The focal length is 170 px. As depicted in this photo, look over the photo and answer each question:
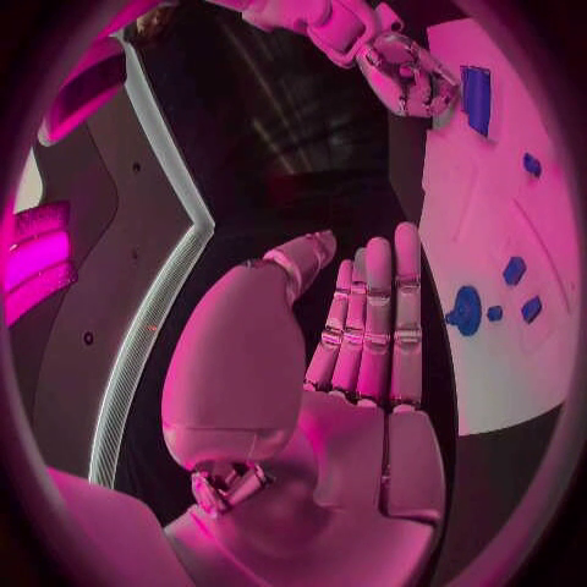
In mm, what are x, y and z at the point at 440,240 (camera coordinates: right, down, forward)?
(288, -83, 244)

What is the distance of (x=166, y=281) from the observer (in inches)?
46.17

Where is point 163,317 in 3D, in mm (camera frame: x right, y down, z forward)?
(-1147, 172, 1146)

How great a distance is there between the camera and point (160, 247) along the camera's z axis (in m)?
1.11

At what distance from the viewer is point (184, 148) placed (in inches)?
44.38

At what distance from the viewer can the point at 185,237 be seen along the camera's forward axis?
1302 millimetres

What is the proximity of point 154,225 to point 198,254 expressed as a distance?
48.7cm

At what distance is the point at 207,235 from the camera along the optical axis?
4.966ft

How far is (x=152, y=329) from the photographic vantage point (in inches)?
41.50

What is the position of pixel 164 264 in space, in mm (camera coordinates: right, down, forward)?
(-1135, -192, 1149)

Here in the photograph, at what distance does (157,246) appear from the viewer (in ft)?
3.54

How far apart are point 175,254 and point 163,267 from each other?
145mm

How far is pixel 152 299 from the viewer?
1059 mm

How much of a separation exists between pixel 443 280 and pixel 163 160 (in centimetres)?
188.6

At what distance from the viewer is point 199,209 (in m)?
1.41
